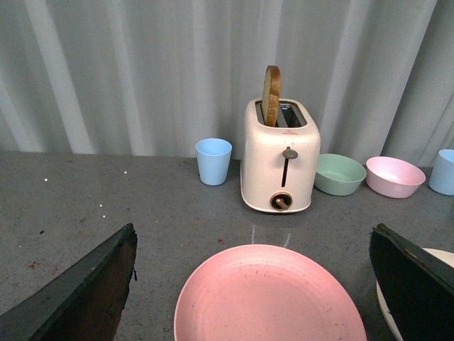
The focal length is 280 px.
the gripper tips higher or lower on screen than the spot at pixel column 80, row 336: Higher.
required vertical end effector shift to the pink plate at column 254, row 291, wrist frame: Down: 278 millimeters.
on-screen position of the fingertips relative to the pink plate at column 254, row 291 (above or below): Above.
